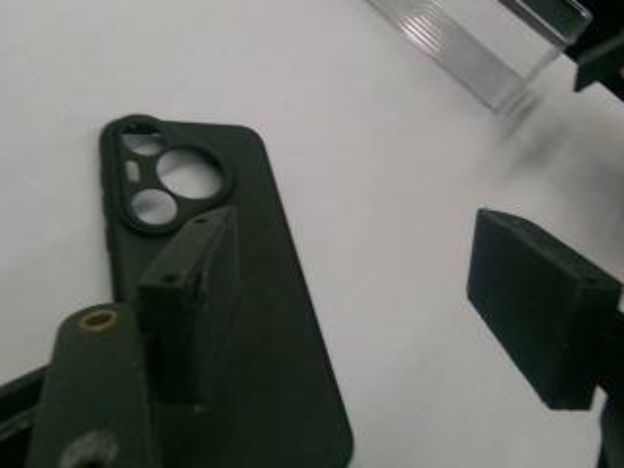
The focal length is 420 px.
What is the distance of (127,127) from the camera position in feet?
0.628

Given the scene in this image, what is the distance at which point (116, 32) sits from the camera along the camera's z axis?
0.762 feet

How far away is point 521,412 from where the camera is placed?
209 millimetres

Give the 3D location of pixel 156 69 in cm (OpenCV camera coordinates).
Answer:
(-8.4, -9.0, 23.0)

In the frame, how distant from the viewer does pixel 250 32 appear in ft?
0.917

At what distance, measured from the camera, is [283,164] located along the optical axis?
0.230m

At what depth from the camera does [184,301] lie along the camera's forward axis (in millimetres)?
69

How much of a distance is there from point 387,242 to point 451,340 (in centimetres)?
6.0

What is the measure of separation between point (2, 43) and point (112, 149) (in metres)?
0.084

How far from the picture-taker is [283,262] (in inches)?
7.30

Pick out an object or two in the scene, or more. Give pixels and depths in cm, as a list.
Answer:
- black phone case (272,322): 16.8 cm
- white table (16,78): 19.2 cm

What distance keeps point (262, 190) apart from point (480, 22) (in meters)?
0.367

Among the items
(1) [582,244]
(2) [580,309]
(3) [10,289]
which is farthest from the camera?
(1) [582,244]

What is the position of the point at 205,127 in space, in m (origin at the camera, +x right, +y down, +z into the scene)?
(-0.053, -0.053, 0.212)

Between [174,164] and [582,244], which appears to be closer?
[174,164]

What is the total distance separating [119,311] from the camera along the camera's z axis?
2.84 inches

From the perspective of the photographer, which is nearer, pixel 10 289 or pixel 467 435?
pixel 10 289
